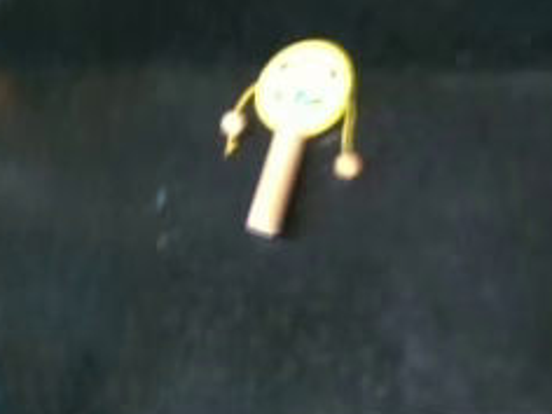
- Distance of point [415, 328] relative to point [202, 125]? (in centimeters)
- Straight line: 16.4 centimeters.
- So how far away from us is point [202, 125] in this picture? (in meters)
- About 0.421 meters from the camera.
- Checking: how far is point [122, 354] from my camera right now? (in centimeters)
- 40.0 centimeters.
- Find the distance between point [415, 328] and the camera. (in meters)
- Roughly 0.340 meters from the viewpoint.
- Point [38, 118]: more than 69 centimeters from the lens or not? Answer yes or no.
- No
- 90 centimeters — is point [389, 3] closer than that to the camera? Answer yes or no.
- Yes
